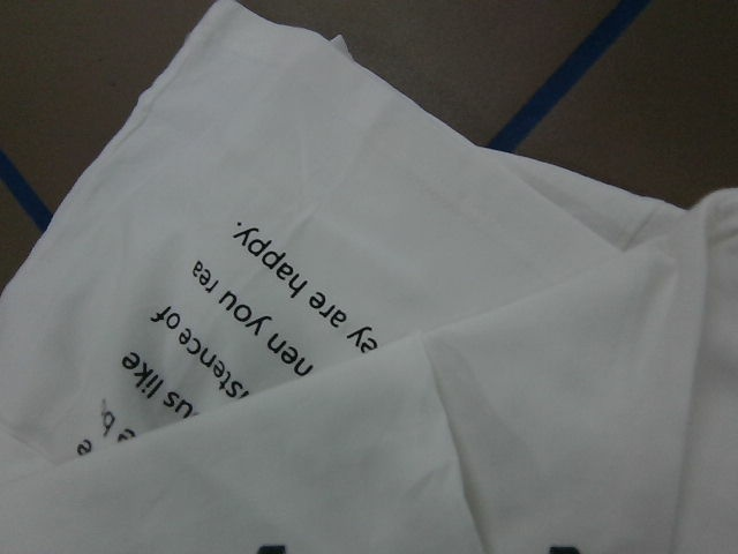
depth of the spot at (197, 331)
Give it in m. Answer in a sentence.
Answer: The distance between the lens and the spot at (197, 331) is 0.23 m.
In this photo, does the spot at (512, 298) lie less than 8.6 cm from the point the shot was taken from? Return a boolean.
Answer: False
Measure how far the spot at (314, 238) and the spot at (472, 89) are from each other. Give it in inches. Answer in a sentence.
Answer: From the spot at (314, 238) to the spot at (472, 89) it is 4 in.
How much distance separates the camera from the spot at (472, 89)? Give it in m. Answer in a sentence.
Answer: In camera coordinates, the spot at (472, 89) has a depth of 0.23 m.
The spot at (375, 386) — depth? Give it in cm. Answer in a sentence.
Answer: Looking through the camera, the spot at (375, 386) is about 20 cm away.
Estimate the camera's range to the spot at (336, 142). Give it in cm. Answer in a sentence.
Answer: The camera sees the spot at (336, 142) at a depth of 24 cm.
